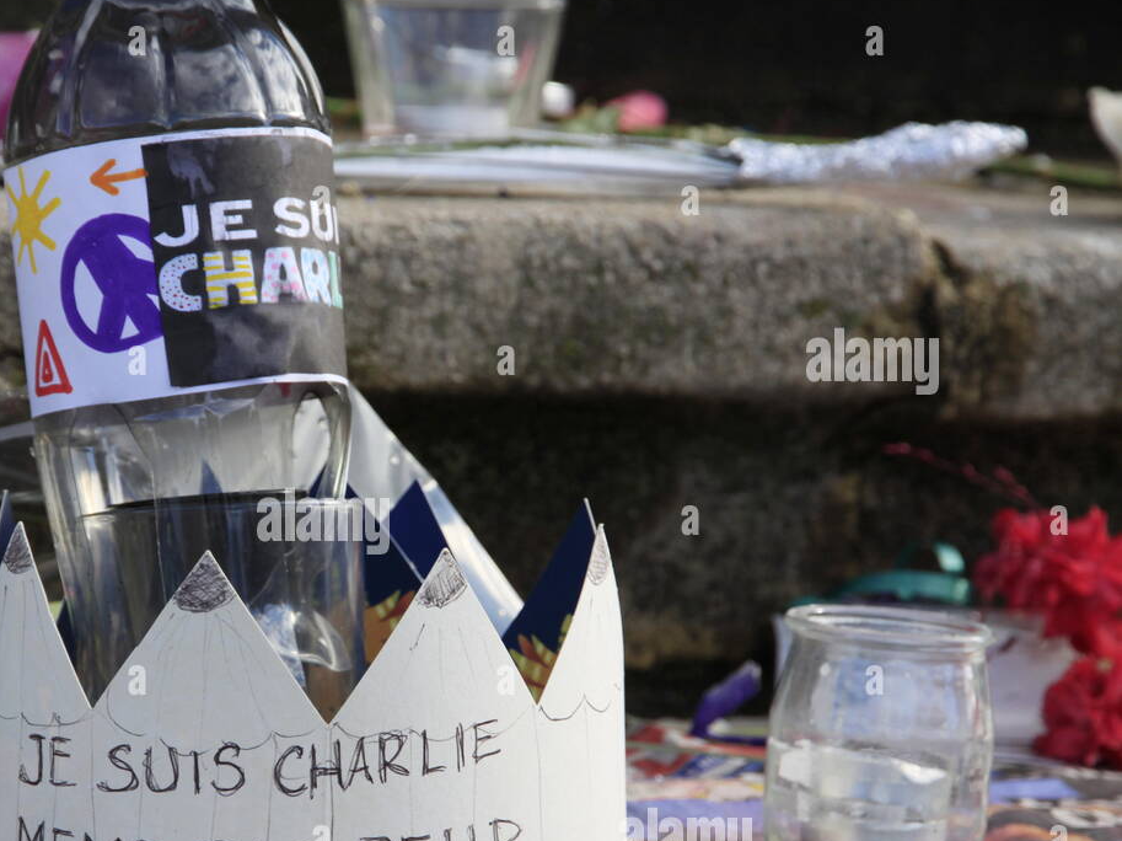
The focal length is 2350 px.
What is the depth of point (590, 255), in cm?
73.9
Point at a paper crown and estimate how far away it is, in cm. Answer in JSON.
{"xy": [300, 788], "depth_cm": 53.2}
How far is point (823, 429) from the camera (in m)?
0.798
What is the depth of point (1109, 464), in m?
0.834
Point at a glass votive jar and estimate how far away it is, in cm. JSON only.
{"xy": [878, 750], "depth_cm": 61.1}
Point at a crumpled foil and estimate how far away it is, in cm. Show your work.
Location: (881, 155)
Edges: (740, 165), (1025, 142)
Apparent span = sqrt((1025 - 740)**2 + (165 - 142)**2) = 286 px
Real span ~ 9.8 cm
Distance from the camera = focal length * real span / apparent span = 2350 * 9.8 / 286 = 80.5 cm
